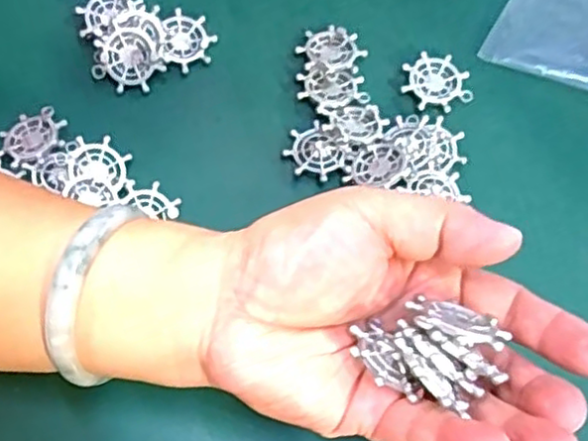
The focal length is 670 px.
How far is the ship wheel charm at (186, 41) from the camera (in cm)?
32.9
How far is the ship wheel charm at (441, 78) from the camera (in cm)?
33.0
